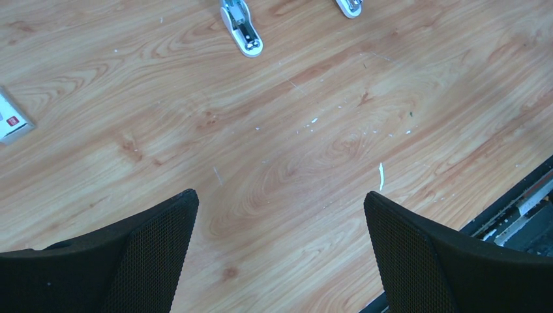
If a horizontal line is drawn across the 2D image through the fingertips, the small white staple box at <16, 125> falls above it.
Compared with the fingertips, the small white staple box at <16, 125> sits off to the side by 26.2cm to the left.
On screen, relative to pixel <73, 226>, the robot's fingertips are higher.
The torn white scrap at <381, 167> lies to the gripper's right.
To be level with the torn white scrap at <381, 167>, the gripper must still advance 13.6cm.
